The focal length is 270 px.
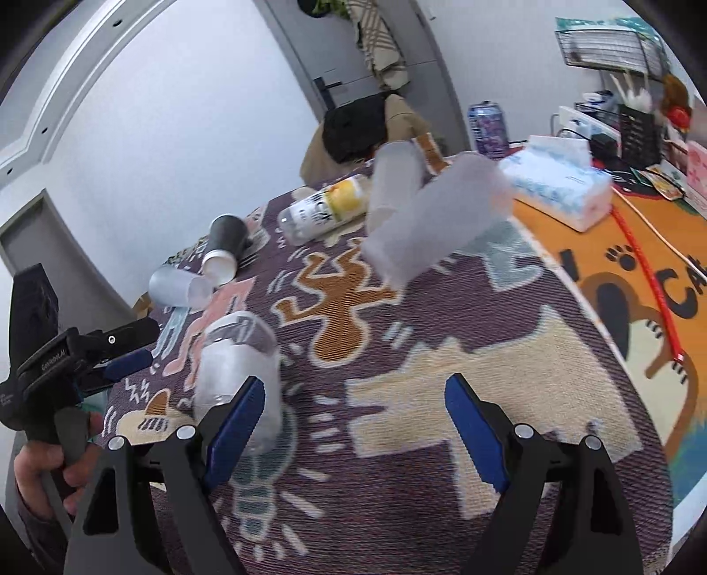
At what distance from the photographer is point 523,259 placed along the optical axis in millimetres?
217

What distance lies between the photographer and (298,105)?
4.330ft

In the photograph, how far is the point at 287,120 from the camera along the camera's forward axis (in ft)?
4.54

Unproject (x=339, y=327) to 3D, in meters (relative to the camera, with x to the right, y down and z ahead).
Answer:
(-0.013, 0.023, 0.255)

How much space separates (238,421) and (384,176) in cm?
34.3

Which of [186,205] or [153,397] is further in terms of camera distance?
[186,205]

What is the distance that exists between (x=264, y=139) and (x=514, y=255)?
5.741 feet

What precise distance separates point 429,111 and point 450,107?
151 mm

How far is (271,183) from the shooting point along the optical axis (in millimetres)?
1668

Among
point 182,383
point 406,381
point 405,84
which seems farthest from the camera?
point 405,84

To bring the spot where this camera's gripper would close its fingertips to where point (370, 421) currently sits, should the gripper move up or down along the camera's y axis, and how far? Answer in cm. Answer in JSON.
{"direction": "down", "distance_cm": 4.6}

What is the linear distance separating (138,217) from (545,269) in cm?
256.9

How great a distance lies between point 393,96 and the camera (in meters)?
0.72

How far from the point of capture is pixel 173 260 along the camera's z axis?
180.6cm

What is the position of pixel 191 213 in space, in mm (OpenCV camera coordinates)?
(-1248, -690, 1736)

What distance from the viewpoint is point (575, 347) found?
0.14 metres

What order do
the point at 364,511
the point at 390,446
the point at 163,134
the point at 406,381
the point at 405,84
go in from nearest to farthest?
1. the point at 364,511
2. the point at 390,446
3. the point at 406,381
4. the point at 405,84
5. the point at 163,134

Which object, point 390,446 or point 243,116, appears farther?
point 243,116

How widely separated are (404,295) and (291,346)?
120 mm

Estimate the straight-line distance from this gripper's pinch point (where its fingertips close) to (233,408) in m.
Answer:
0.06

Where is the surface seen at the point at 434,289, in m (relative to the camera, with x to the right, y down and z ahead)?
(0.074, -0.013, 0.241)

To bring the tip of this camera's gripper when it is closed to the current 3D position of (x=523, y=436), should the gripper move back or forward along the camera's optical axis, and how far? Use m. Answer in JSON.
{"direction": "back", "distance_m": 0.063}

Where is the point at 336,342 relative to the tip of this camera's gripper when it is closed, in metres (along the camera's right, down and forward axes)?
(-0.016, -0.001, 0.114)

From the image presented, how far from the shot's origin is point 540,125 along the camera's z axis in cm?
70.9

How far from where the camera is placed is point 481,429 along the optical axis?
0.08 m

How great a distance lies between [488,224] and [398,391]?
0.594 ft

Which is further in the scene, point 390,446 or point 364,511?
point 390,446
